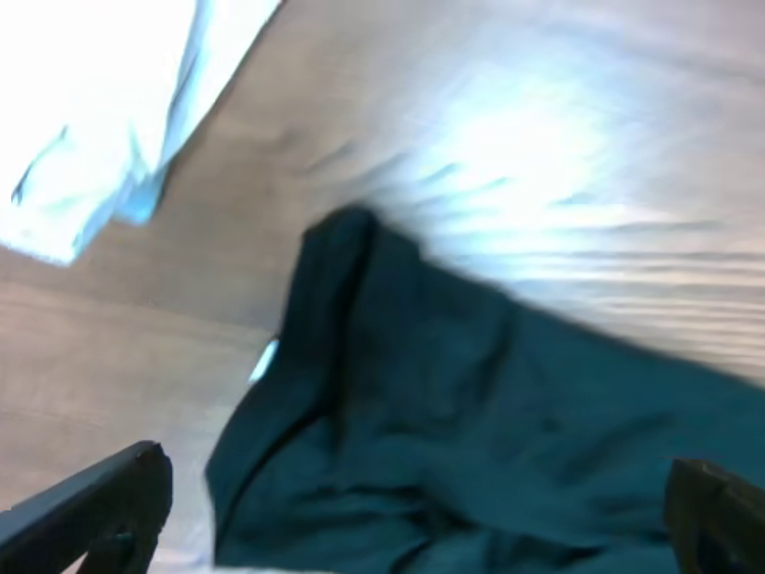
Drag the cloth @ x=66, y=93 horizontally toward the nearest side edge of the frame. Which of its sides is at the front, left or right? Left
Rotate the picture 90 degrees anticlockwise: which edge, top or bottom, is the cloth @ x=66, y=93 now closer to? Bottom
